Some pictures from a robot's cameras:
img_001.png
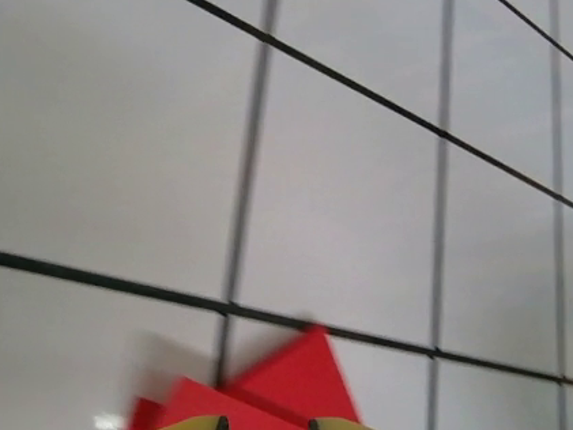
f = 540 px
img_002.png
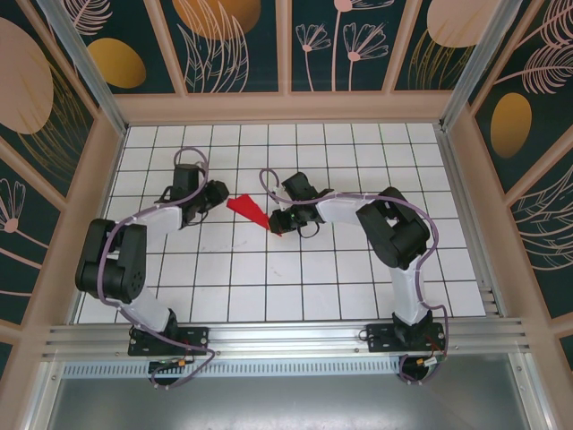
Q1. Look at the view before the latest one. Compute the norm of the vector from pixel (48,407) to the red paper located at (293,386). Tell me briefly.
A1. 7.5 centimetres

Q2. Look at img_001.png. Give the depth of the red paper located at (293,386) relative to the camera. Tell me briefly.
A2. 17.1 centimetres from the camera.

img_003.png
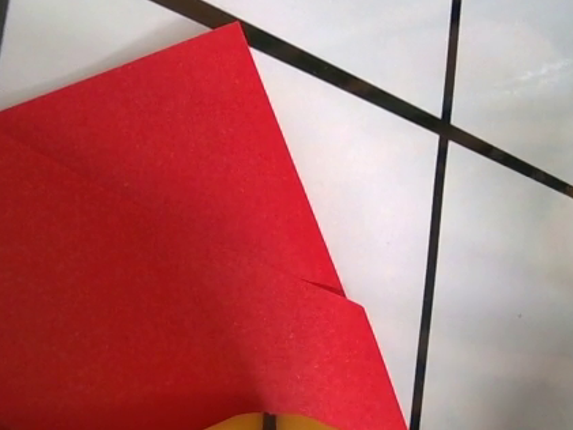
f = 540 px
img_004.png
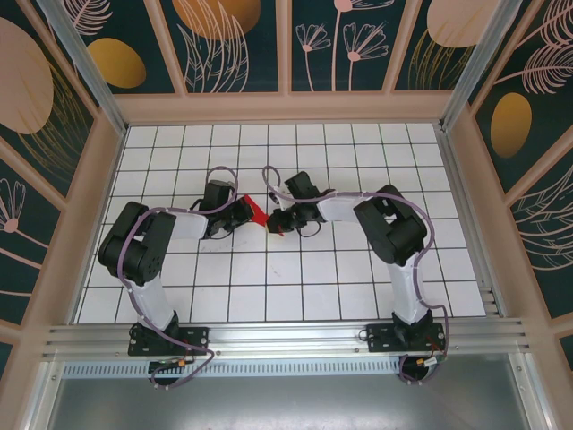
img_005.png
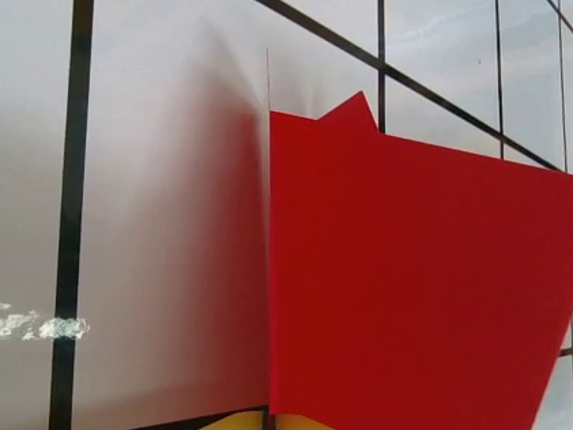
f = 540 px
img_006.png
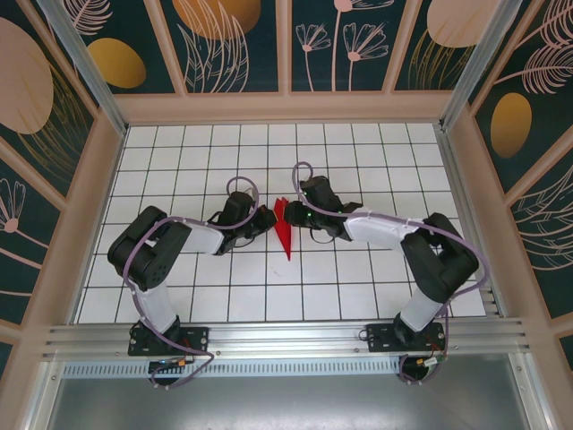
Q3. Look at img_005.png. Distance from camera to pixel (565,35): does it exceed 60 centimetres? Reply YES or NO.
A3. NO

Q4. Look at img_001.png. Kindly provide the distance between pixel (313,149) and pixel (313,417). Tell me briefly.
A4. I'd say 9.5 centimetres.

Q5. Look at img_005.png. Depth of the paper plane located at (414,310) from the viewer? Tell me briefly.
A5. The camera is 10.1 centimetres from the paper plane located at (414,310).

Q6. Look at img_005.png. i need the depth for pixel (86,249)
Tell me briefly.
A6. Depth: 9.3 centimetres.

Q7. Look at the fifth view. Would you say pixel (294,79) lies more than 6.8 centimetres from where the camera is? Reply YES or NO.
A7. YES

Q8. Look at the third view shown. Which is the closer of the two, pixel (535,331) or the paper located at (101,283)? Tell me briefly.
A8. The paper located at (101,283) is nearer the lens.

